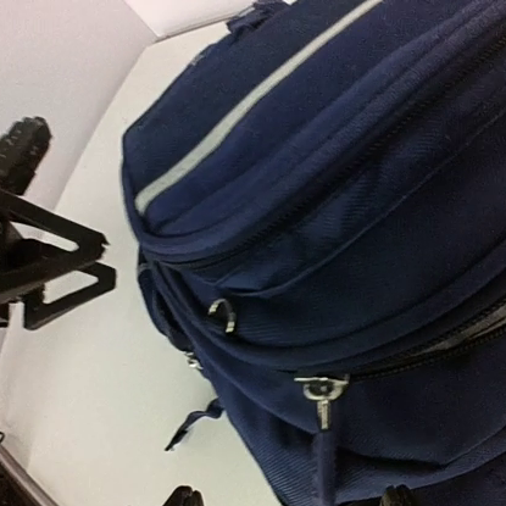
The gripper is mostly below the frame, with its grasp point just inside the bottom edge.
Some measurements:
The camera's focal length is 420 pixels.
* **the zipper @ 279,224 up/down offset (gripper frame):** Up: 5.7 cm
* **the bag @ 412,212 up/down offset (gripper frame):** Up: 6.0 cm
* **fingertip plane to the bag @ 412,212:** 4.1 cm
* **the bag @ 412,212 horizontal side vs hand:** Right
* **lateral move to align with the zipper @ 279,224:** Left: 0.7 cm
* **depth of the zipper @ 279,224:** 10.3 cm
